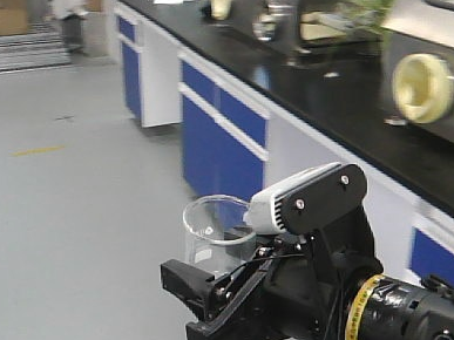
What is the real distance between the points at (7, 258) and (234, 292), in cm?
210.9
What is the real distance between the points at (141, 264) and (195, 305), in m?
1.80
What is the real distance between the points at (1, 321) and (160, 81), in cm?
157.6
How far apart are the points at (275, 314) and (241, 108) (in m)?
1.50
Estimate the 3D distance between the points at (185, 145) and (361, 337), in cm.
209.9
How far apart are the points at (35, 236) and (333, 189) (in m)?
2.31
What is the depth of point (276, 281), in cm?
36.3
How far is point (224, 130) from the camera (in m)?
2.01
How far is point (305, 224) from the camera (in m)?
0.32
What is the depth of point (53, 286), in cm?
208.0
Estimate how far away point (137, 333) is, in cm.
190.8
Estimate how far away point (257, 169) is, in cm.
187.5
